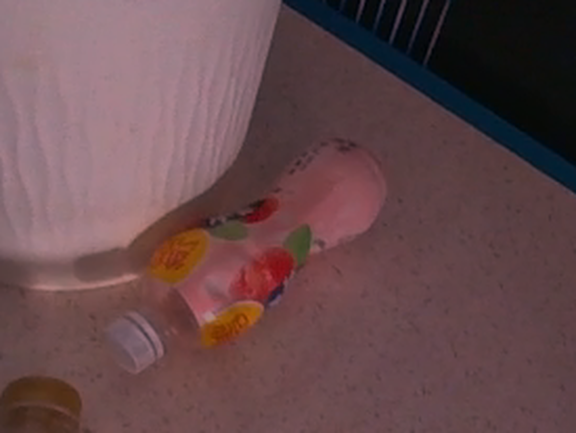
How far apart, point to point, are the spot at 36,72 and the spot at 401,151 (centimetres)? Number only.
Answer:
33.6
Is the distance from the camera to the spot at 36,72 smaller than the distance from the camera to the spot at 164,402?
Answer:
Yep
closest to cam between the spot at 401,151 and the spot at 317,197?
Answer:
spot at 317,197
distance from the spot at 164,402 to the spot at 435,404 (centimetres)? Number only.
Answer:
16.4
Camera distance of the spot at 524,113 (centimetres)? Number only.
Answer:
68.8
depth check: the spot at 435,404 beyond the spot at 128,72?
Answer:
Yep
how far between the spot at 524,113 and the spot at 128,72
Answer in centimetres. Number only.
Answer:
41.2
